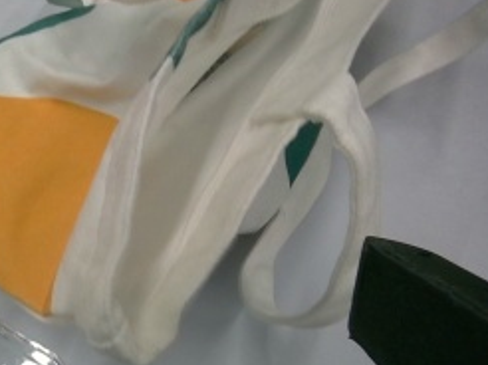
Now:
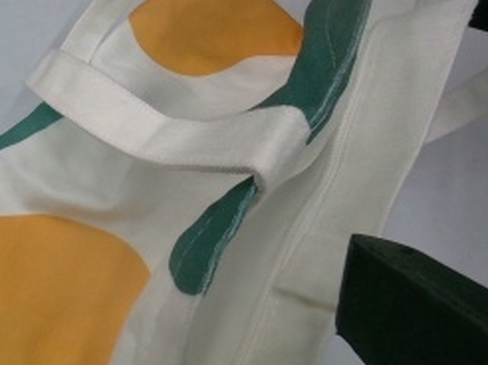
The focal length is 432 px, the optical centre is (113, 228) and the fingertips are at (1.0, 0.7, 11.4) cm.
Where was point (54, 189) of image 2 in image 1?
[57, 71]
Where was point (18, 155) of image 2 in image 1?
[26, 45]
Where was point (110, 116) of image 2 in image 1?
out of view
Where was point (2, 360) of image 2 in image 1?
out of view
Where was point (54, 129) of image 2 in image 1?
[63, 28]
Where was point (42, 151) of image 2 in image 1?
[49, 45]
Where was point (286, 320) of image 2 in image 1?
[259, 138]
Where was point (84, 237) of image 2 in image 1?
[81, 116]
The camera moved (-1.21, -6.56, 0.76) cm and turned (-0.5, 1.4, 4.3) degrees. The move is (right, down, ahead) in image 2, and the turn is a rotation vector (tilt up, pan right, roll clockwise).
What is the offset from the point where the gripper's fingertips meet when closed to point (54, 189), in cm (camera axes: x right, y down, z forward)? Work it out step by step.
Same point in image 1: (57, 71)
Lens distortion: small
Without the rotation = (57, 71) rotated by (0.5, -1.4, -4.3) degrees = (34, 71)
Shift in y = 71 − 189 = -118 px
Pixels from centre = 71 − 228 = -157 px
Depth = (focal length × move down − pixels from centre × move ahead) ÷ shift = (432 × (-6.56) − (-157) × 0.76) ÷ (-118) = (-2833.92 − (-119.32)) ÷ (-118) = -2714.6 ÷ (-118) = 23.0 cm
Right of the camera = (x − centre x) × depth ÷ focal length = (54 − 113) × 23.0 ÷ 432 = -3.1 cm
Down from the camera = (y − centre y) × depth ÷ focal length = (189 − 228) × 23.0 ÷ 432 = -2.1 cm
Offset = (right, down, depth) − fingertips = (-3.1, -2.1, 23.0) − (1.0, 0.7, 11.4) = (-4.1, -2.8, 11.6) cm
If I closed now, would that point be between the fingertips? no
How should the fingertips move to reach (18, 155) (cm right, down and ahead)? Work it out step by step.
Same point in image 1: (26, 45)
Lens distortion: small
Without the rotation = (26, 45) rotated by (0.5, -1.4, -4.3) degrees = (1, 47)
Shift in y = 47 − 155 = -108 px
Pixels from centre = 47 − 228 = -181 px
Depth = (focal length × move down − pixels from centre × move ahead) ÷ shift = (432 × (-6.56) − (-181) × 0.76) ÷ (-108) = (-2833.92 − (-137.56)) ÷ (-108) = -2696.36 ÷ (-108) = 25.0 cm
Right of the camera = (x − centre x) × depth ÷ focal length = (18 − 113) × 25.0 ÷ 432 = -5.5 cm
Down from the camera = (y − centre y) × depth ÷ focal length = (155 − 228) × 25.0 ÷ 432 = -4.2 cm
Offset = (right, down, depth) − fingertips = (-5.5, -4.2, 25.0) − (1.0, 0.7, 11.4) = (-6.5, -4.9, 13.6) cm
If I closed now, would that point be between the fingertips? no
